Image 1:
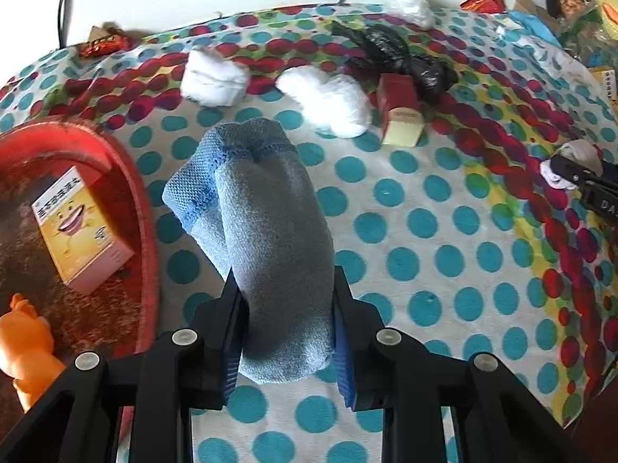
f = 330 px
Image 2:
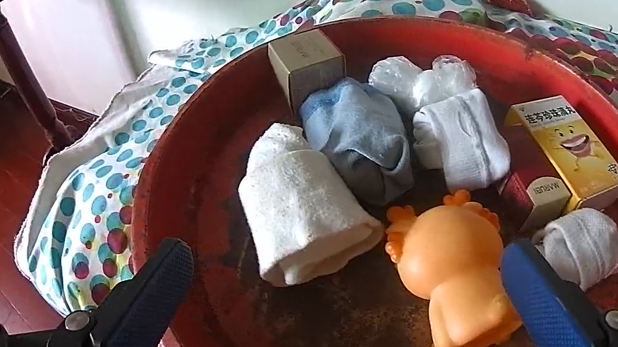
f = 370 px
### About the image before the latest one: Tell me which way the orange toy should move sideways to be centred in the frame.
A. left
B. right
B

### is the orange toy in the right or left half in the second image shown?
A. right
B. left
A

